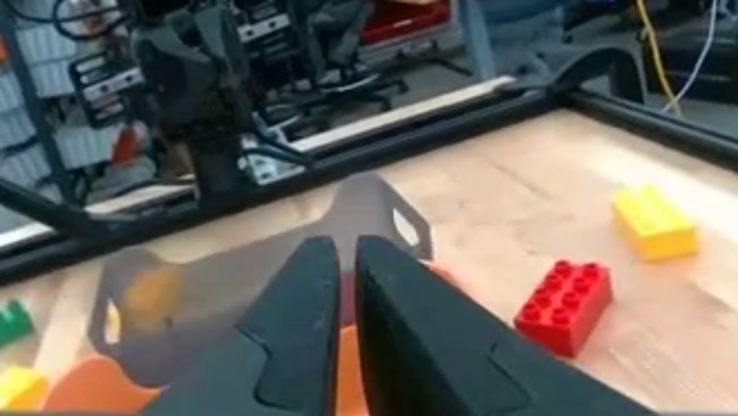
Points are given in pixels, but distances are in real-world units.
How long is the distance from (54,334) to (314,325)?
0.55 m

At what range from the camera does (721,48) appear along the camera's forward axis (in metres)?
3.00

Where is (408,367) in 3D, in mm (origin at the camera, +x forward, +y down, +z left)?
(79, 17, -4)

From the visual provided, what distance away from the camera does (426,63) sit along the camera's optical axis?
3.84 meters

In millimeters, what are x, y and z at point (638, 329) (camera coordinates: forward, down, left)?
(416, 64, -142)

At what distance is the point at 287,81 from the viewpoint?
3.54m

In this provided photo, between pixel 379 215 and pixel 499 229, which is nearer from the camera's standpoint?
pixel 379 215

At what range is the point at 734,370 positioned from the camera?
0.37 m

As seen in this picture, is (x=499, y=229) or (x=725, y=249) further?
(x=499, y=229)

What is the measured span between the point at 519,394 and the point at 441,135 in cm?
69.4

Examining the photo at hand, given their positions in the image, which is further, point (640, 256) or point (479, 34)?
point (479, 34)

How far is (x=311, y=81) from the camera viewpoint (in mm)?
3488

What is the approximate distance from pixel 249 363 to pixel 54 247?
701mm

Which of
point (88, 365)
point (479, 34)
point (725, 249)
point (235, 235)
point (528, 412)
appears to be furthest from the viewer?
point (479, 34)

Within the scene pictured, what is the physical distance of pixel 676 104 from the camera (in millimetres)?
3132

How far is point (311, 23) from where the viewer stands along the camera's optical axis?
3469 millimetres

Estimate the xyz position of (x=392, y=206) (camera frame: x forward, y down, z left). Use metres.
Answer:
(0.471, -0.001, -0.013)

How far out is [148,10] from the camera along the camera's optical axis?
52.8 cm

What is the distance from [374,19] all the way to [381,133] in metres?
3.12

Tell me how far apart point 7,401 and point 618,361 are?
363 mm

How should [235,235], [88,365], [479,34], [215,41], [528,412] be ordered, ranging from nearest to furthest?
[528,412], [88,365], [215,41], [235,235], [479,34]

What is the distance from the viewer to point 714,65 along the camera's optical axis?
9.953 feet

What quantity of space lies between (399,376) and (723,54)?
3279 millimetres
